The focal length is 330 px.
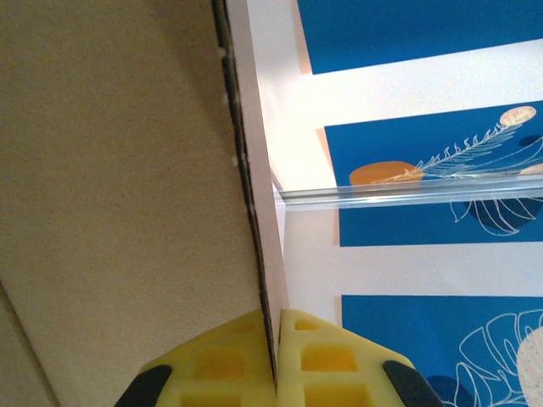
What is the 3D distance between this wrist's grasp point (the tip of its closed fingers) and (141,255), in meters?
0.063

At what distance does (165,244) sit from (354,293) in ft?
2.232

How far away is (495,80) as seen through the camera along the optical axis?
467mm

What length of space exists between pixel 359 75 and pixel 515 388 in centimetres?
62.6

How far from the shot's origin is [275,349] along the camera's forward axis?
2.66 inches

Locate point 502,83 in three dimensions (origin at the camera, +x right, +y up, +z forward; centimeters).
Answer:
(32.9, 17.1, 47.1)

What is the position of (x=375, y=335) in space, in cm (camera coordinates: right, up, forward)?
(21.7, -27.7, 69.5)

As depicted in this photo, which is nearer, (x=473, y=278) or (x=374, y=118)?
(x=374, y=118)

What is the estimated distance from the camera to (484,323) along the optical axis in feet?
2.153

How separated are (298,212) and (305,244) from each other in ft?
0.290

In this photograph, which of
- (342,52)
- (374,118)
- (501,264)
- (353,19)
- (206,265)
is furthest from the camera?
(501,264)

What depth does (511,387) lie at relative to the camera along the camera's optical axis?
0.607 metres

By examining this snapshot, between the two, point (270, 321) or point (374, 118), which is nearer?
point (270, 321)

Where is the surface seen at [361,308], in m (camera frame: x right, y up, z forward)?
(0.193, -0.229, 0.723)

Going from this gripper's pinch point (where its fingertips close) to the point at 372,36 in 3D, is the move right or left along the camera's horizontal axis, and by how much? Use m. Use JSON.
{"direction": "right", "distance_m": 0.124}

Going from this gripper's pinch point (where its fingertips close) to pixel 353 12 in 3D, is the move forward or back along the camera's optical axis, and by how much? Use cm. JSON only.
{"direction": "forward", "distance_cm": 28.8}

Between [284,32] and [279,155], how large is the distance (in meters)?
0.292

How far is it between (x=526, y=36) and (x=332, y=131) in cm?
29.0

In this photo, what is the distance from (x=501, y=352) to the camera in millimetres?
631

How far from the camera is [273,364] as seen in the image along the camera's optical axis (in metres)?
0.063

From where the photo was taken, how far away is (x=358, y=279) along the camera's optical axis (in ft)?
2.453

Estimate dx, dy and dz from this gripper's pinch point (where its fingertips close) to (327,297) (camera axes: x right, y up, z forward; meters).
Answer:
(0.124, -0.176, 0.654)

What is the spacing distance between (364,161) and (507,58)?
302mm

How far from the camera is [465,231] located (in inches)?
28.76

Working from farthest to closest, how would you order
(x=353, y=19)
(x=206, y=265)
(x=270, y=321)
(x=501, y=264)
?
(x=501, y=264)
(x=353, y=19)
(x=206, y=265)
(x=270, y=321)

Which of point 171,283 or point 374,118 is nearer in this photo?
point 171,283

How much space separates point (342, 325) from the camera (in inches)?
28.27
